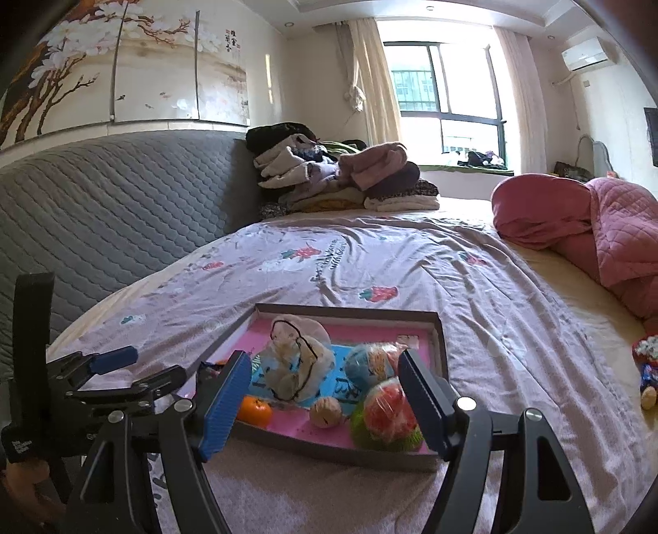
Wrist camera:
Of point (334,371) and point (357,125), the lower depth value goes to point (334,371).
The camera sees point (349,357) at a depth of 10.4in.
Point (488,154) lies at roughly 92.5in from the camera.
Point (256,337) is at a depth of 15.1in.
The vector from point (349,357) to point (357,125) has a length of 108.3in.
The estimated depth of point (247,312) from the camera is 16.1in.
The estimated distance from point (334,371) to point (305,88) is 120.7in.
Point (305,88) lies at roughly 87.5in from the camera.
